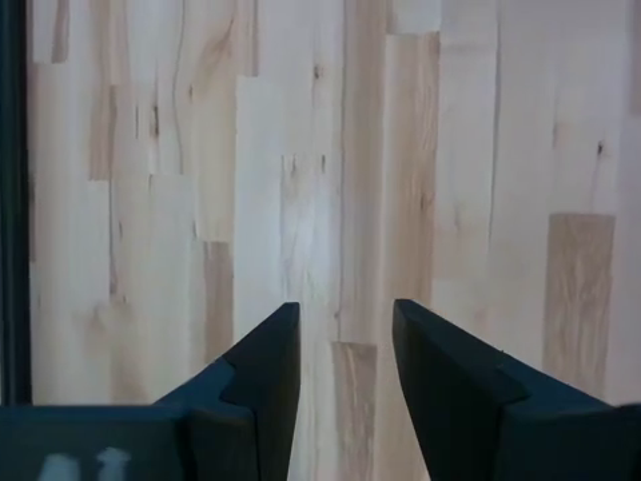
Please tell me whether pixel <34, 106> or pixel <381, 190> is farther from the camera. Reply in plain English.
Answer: Pixel <34, 106>, by depth.
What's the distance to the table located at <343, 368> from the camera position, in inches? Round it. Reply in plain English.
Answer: The table located at <343, 368> sits about 15 inches away.
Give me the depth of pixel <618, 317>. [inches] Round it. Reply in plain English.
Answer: Approximately 13 inches.
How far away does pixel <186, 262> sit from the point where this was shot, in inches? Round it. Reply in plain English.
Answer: The camera is 16 inches from pixel <186, 262>.
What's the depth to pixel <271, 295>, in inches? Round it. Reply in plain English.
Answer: Close to 15 inches.
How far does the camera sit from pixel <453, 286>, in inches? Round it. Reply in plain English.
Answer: That's 14 inches.
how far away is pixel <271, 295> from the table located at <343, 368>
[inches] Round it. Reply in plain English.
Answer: About 4 inches, straight-line.
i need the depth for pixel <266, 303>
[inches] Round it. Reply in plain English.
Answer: About 15 inches from the camera.
